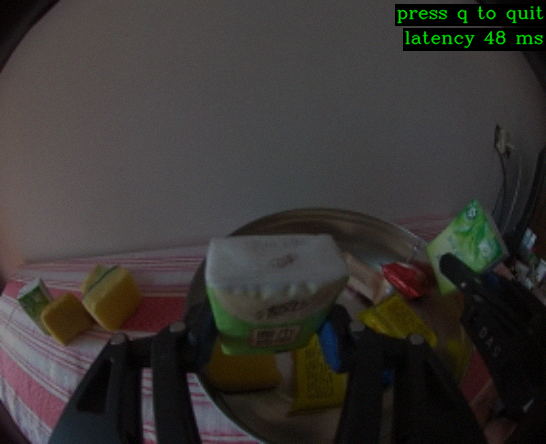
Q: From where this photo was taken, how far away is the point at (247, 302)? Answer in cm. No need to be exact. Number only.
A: 7
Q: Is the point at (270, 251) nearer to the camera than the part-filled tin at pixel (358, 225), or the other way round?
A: point at (270, 251)
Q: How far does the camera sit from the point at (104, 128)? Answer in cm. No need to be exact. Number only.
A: 20
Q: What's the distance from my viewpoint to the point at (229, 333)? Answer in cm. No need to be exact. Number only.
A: 8
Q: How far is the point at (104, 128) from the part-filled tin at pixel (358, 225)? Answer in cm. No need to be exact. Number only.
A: 39
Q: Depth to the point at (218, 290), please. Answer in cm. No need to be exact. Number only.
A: 6
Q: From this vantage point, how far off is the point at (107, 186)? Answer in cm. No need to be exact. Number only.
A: 25
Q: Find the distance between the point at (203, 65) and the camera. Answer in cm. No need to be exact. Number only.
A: 19
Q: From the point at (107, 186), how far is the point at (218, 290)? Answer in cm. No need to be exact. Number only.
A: 31
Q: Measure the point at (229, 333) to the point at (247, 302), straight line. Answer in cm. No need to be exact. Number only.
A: 3
